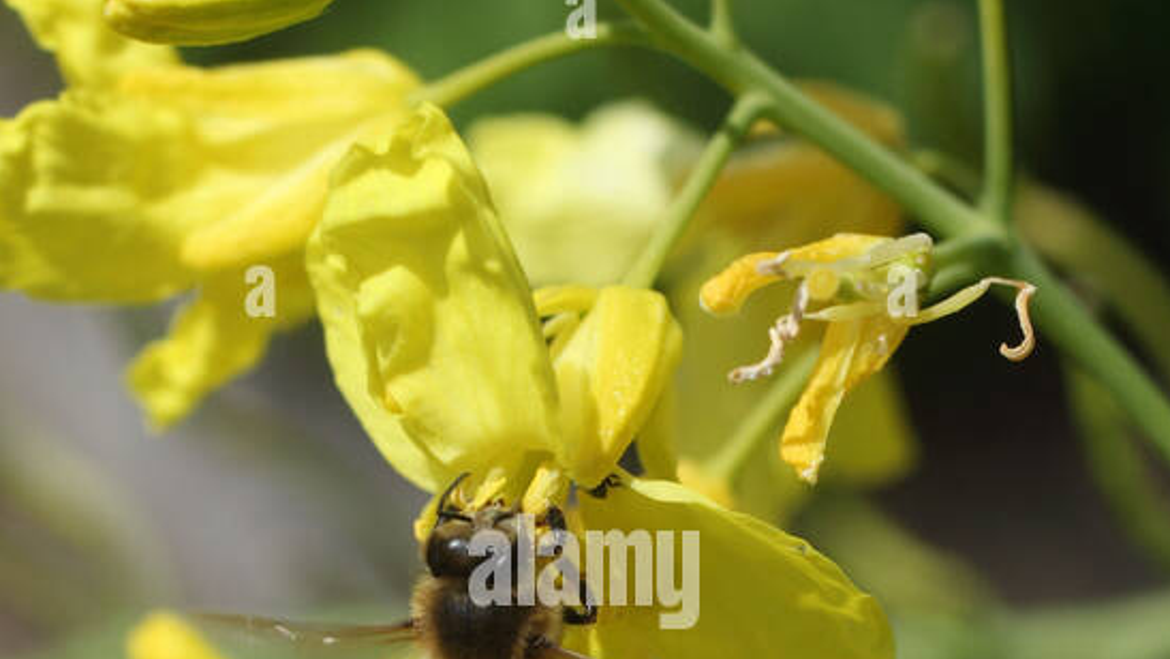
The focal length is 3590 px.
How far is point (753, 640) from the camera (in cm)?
11.9
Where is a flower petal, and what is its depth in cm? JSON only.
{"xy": [433, 313], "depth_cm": 12.0}
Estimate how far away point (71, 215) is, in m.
0.131
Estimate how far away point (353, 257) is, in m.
0.119
